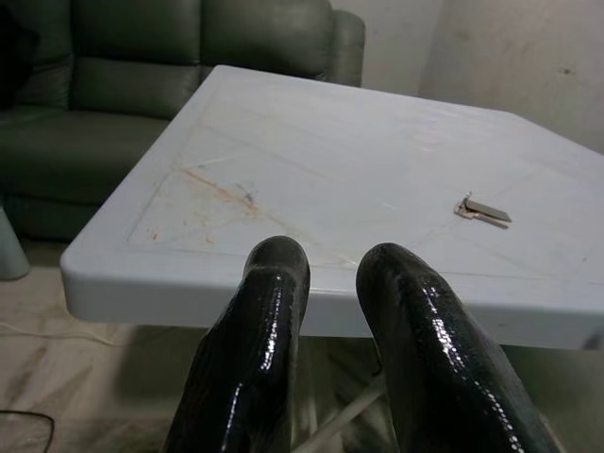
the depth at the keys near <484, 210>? About 0.405 metres.
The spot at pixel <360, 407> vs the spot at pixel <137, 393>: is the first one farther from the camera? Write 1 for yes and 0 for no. 0
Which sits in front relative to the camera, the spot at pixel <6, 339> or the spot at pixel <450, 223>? The spot at pixel <450, 223>.
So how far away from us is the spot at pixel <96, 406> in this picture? About 0.883 metres.
